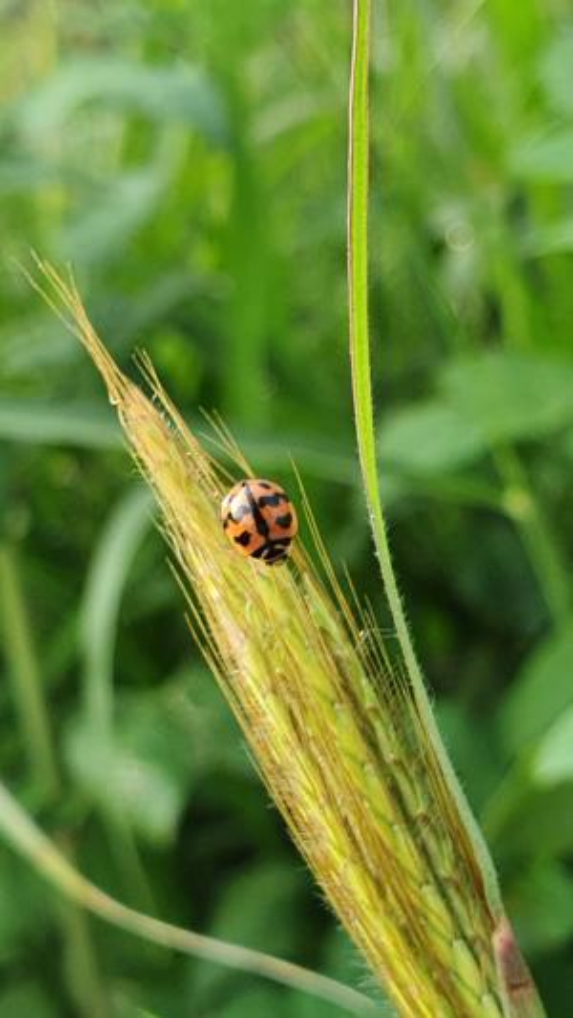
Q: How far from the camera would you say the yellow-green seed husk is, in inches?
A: Approx. 6.4 inches.
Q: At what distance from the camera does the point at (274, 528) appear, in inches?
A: Approx. 6.8 inches.
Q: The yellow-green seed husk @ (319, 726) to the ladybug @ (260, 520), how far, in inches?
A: Approx. 0.6 inches.
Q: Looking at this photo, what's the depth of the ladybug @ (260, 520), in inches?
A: Approx. 6.7 inches.
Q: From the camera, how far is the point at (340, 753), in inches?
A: Approx. 6.4 inches.
